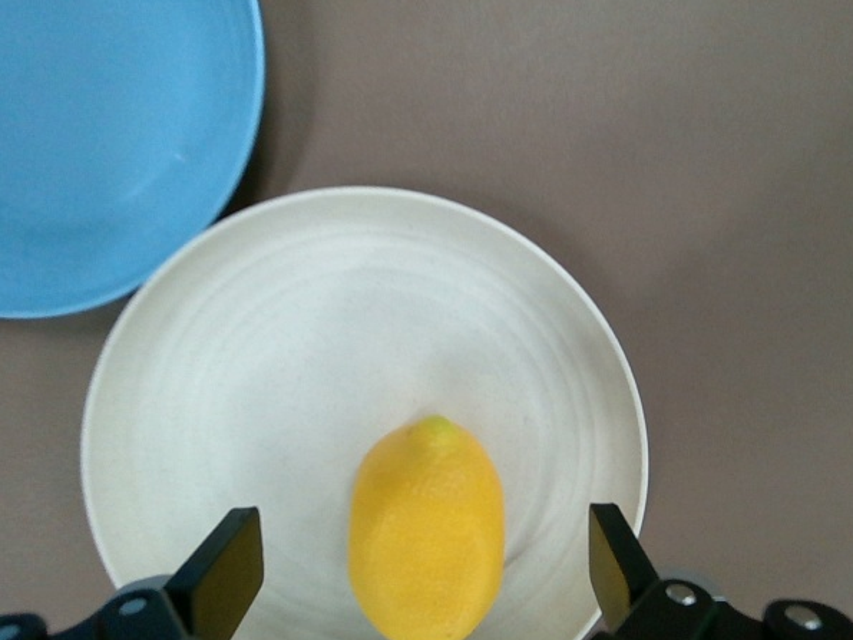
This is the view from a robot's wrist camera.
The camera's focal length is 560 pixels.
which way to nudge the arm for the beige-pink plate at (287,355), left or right left
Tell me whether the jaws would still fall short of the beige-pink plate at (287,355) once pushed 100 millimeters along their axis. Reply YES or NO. NO
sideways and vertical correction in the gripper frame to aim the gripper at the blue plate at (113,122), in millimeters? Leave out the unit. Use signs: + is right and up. -132, 130
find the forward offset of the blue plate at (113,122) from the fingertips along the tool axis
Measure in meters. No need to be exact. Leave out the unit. 0.08
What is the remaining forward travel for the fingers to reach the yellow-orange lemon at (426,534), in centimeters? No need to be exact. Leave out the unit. 3
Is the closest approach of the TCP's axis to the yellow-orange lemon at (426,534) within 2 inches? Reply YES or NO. YES
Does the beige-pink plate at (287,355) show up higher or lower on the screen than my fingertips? higher
